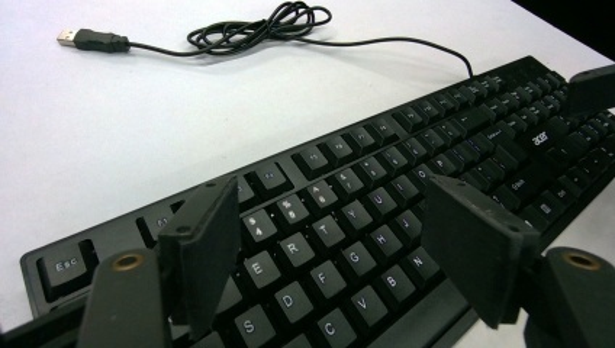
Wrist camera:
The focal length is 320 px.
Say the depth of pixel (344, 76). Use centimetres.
27.1
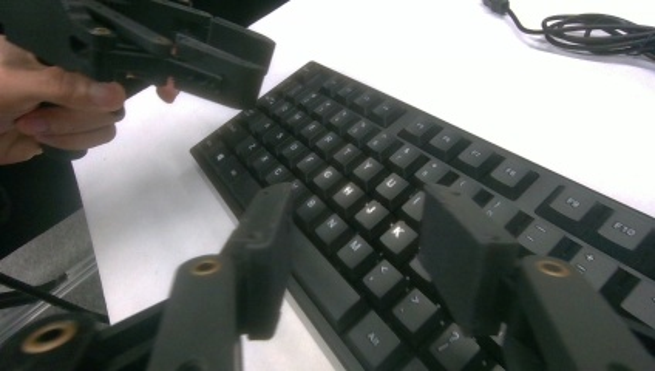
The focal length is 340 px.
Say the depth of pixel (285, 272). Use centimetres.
8.8
